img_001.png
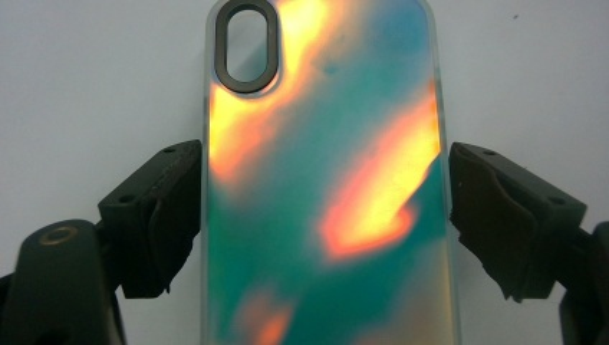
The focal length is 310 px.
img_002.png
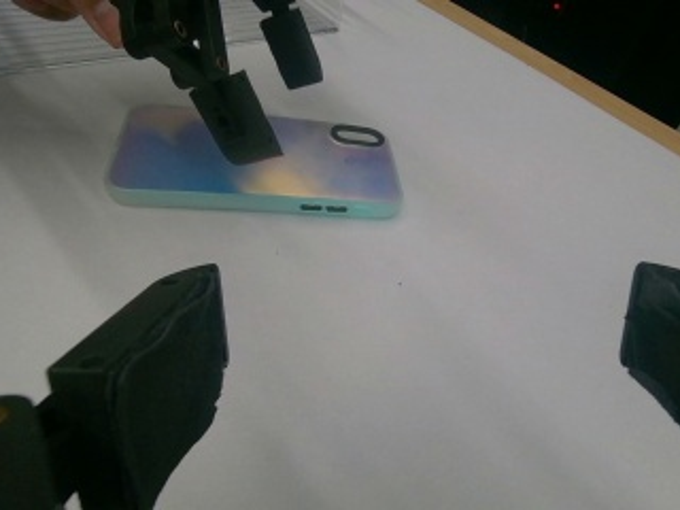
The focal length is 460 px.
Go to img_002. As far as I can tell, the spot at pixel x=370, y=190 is 9.9 inches from the camera.
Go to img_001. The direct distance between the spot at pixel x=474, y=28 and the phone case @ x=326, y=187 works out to 3.6 inches.
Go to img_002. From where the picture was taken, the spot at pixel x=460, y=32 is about 17.4 inches away.
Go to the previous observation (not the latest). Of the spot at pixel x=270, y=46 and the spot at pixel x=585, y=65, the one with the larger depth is the spot at pixel x=585, y=65.
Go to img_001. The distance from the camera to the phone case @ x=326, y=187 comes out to 3.4 inches.
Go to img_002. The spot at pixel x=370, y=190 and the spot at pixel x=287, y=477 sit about 5.9 inches from each other.
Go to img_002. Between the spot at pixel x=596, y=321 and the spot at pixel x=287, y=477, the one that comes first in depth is the spot at pixel x=287, y=477.
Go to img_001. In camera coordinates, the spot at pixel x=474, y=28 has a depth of 4.8 inches.
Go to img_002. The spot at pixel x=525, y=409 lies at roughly 7.2 inches from the camera.
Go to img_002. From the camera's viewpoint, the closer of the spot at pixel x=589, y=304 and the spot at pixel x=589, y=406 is the spot at pixel x=589, y=406.
